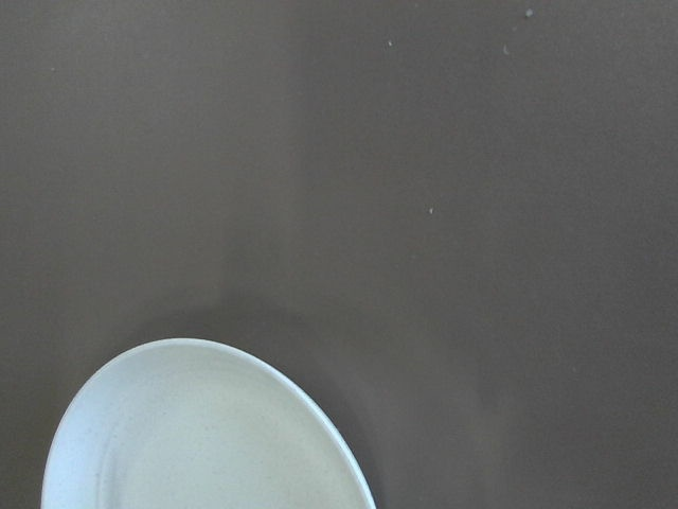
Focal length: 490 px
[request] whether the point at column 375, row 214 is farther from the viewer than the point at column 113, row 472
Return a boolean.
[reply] false
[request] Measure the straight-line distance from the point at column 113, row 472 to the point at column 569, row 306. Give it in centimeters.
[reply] Roughly 25.5 cm in a straight line.
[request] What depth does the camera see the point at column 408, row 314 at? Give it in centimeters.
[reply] The camera is 22.4 cm from the point at column 408, row 314.
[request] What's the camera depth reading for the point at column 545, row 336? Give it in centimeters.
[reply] Close to 20.2 cm.
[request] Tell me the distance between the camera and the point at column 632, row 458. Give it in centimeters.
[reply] Close to 18.9 cm.
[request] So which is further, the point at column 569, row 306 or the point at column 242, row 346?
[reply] The point at column 242, row 346 is deeper.
